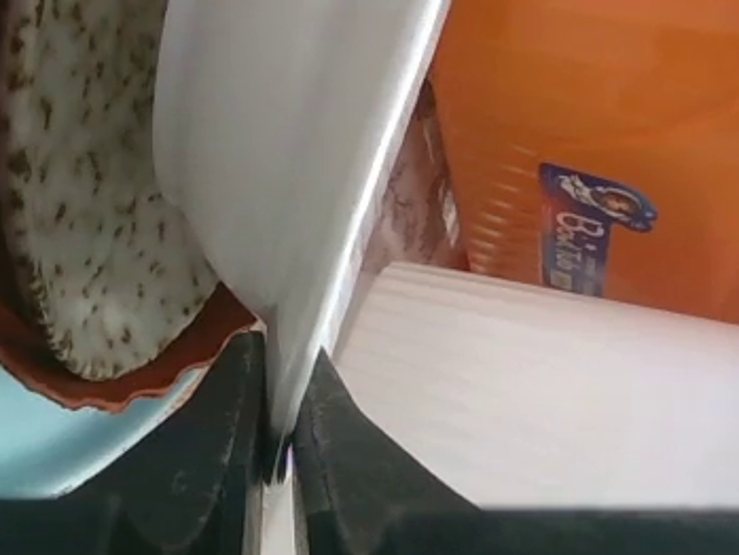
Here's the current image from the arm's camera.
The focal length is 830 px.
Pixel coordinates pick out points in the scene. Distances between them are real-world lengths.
The Euclidean distance from pixel 617,234 to pixel 706,369 measures 9.0 cm.
Looking through the camera, pixel 320,43 is about 11.2 cm away.
The distance separating pixel 701,287 and pixel 608,426 is roughly 10.7 cm.
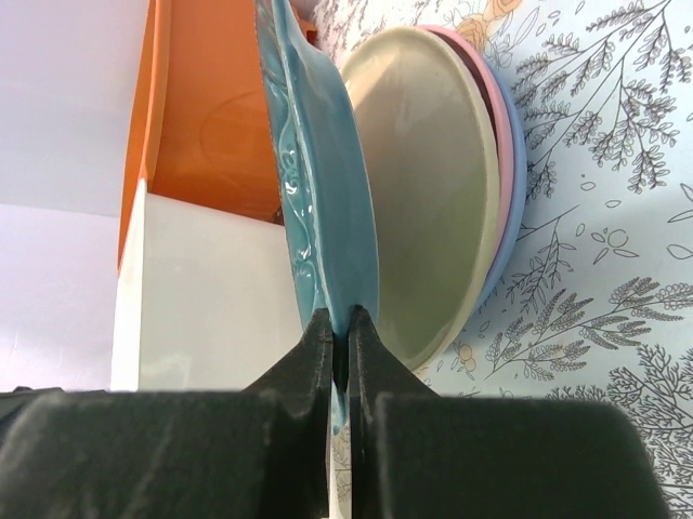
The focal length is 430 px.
The Euclidean distance from pixel 63,97 to pixel 526,281 measures 70.7 cm.
Looking through the camera, pixel 564,45 is about 21.2 cm away.
The distance separating pixel 40,209 and pixel 9,247 is roughly 10.2 cm.
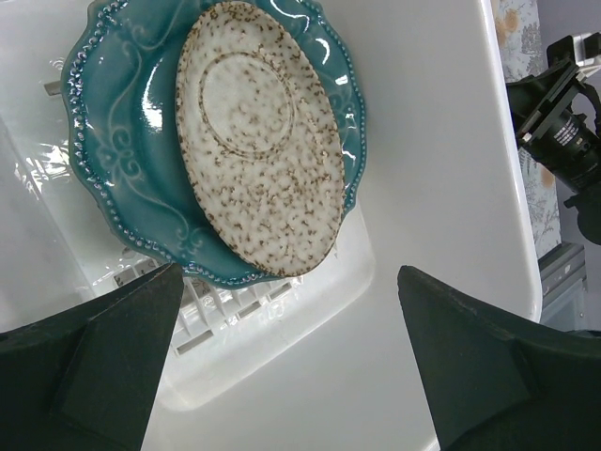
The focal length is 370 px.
The Euclidean distance from pixel 176,129 to pixel 90,102 measures 4.8 cm.
Looking through the camera, pixel 524,91 is about 39.3 cm away.
The distance separating pixel 348,256 and pixel 430,407 is roughly 24.2 cm.
